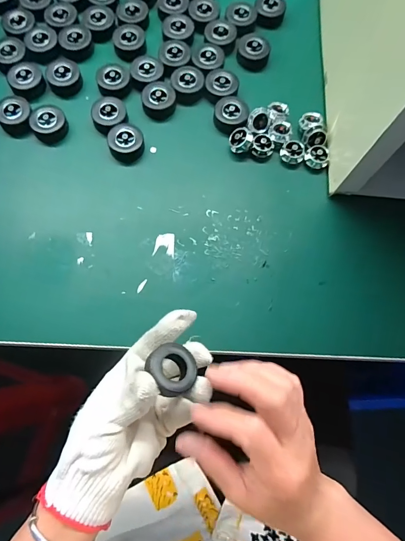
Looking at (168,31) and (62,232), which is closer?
(62,232)

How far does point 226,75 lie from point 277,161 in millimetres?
117

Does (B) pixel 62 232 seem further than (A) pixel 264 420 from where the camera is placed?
Yes

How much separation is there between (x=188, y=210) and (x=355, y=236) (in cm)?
17.9

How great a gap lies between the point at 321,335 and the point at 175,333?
6.13 inches

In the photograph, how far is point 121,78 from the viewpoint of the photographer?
16.03 inches

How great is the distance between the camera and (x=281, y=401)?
0.205 metres

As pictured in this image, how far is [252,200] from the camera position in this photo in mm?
378

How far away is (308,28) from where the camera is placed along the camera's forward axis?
18.35 inches

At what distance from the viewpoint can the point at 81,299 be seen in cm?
32.6

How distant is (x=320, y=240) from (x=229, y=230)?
0.309ft

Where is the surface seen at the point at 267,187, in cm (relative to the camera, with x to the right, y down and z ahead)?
(7.1, -9.0, 38.5)

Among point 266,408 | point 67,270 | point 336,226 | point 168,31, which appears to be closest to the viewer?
point 266,408

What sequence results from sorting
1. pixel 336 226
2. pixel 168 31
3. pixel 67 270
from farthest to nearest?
1. pixel 168 31
2. pixel 336 226
3. pixel 67 270

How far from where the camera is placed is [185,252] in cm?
35.1

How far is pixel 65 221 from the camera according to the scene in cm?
35.5

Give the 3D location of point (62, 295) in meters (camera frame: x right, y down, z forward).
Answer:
(-0.135, 0.025, 0.326)

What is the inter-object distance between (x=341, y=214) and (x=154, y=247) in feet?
0.668

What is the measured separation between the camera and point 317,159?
15.26 inches

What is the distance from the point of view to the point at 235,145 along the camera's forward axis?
386mm

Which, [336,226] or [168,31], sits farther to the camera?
[168,31]

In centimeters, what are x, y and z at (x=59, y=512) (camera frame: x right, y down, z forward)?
(-10.9, 18.4, 24.5)

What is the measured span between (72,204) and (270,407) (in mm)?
282
